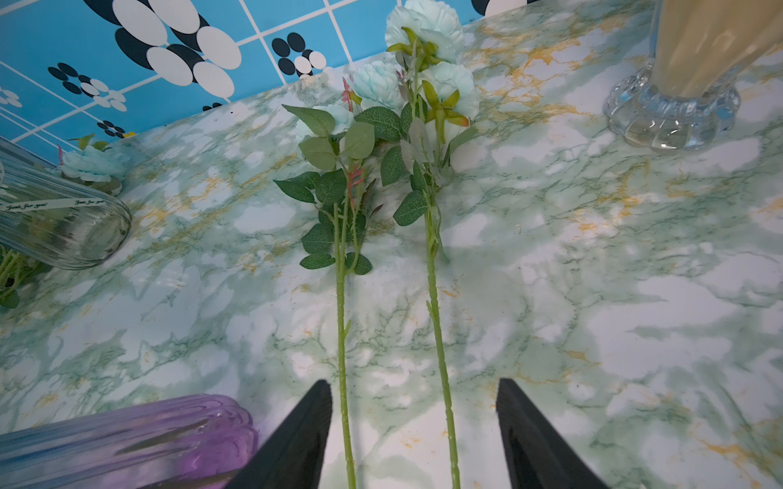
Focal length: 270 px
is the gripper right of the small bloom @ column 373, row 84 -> yes
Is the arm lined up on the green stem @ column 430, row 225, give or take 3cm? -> yes
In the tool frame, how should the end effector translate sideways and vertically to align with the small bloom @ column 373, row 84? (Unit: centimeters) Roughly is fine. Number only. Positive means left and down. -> [4, -10]
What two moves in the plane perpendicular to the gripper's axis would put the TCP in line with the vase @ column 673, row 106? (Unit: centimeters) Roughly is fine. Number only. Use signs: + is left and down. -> [-22, -8]
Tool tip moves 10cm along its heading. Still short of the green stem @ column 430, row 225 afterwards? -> yes
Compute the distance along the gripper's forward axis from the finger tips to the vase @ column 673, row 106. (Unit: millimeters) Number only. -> 188
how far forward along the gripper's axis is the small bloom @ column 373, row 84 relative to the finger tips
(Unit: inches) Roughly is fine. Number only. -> 10
